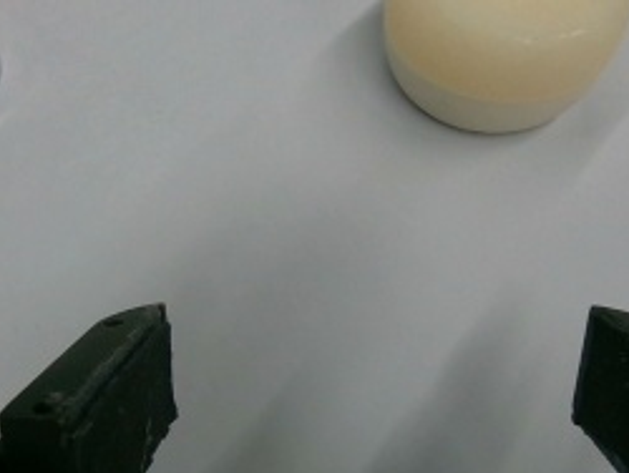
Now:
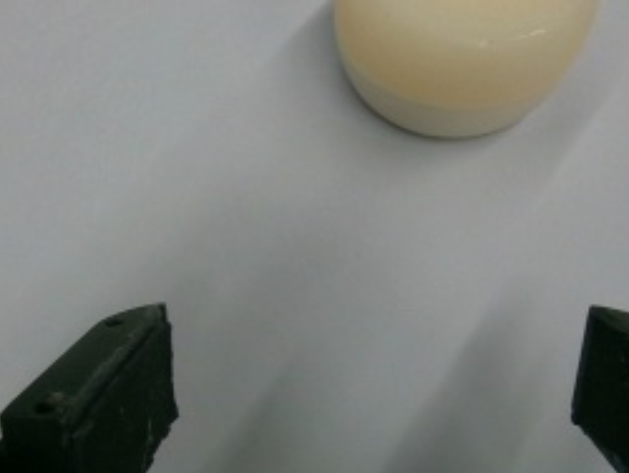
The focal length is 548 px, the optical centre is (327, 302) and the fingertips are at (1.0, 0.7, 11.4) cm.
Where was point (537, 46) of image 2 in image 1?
[575, 46]
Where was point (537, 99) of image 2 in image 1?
[570, 99]
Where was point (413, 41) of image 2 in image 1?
[462, 35]
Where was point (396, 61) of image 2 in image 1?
[443, 54]
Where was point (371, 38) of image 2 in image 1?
[421, 32]
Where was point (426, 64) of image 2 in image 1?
[472, 57]
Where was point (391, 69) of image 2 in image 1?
[438, 61]
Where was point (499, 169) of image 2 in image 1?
[529, 166]
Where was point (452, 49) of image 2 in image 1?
[497, 44]
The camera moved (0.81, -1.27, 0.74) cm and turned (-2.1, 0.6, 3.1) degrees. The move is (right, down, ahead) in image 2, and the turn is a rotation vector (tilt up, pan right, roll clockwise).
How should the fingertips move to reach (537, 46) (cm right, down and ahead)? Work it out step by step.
In image 1: (575, 46)
Lens distortion: small
With the camera's turn undone = (575, 46) rotated by (2.1, -0.6, -3.1) degrees = (558, 9)
Shift in y = 9 − 46 = -37 px
Pixels from centre = 9 − 302 = -293 px
Depth = (focal length × move down − pixels from centre × move ahead) / shift = (548 × (-1.27) − (-293) × 0.74) / (-37) = (-695.96 − (-216.82)) / (-37) = -479.14 / (-37) = 12.9 cm
Right of the camera = (x − centre x) × depth / focal length = (537 − 327) × 12.9 / 548 = 4.9 cm
Down from the camera = (y − centre y) × depth / focal length = (46 − 302) × 12.9 / 548 = -6.0 cm
From the fingertips = (right, down, depth) − fingertips = (4.9, -6.0, 12.9) − (1.0, 0.7, 11.4) = (3.9, -6.7, 1.5) cm
Would the fingertips close on that exact spot? no
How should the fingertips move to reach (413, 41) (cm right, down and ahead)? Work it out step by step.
In image 1: (462, 35)
Lens distortion: small
With the camera's turn undone = (462, 35) rotated by (2.1, -0.6, -3.1) degrees = (443, 3)
Shift in y = 3 − 41 = -38 px
Pixels from centre = 3 − 302 = -299 px
Depth = (focal length × move down − pixels from centre × move ahead) / shift = (548 × (-1.27) − (-299) × 0.74) / (-38) = (-695.96 − (-221.26)) / (-38) = -474.7 / (-38) = 12.5 cm
Right of the camera = (x − centre x) × depth / focal length = (413 − 327) × 12.5 / 548 = 2.0 cm
Down from the camera = (y − centre y) × depth / focal length = (41 − 302) × 12.5 / 548 = -6.0 cm
From the fingertips = (right, down, depth) − fingertips = (2.0, -6.0, 12.5) − (1.0, 0.7, 11.4) = (1.0, -6.7, 1.1) cm
Would the fingertips close on that exact spot? no
